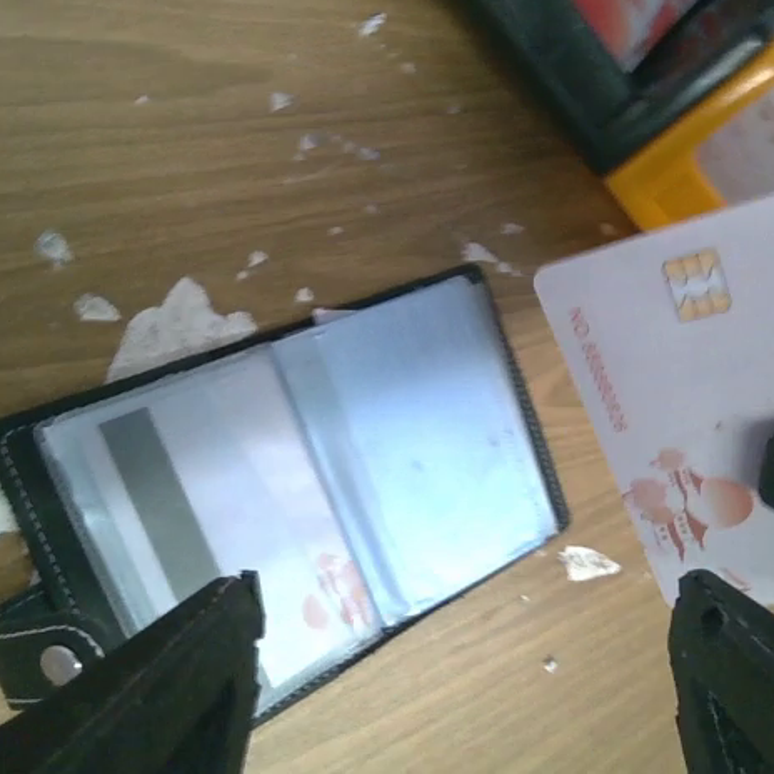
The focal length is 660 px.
**Camera view: the card holder located at (357,457) left or right of the gripper?**
left

**How far across, left or right, is the thin credit card located at (729,324) from the jaws in cm? Digits only. Use signs: + is right.**
4.5

**how far is the card holder located at (357,457) in front of gripper along the direction its pointing
Give it in cm. Digits only.**
9.7

**Based on the wrist camera, what up or down move of the end effector aligns it with the thin credit card located at (729,324) in cm? Digits only. Count up as positive.**
3.3

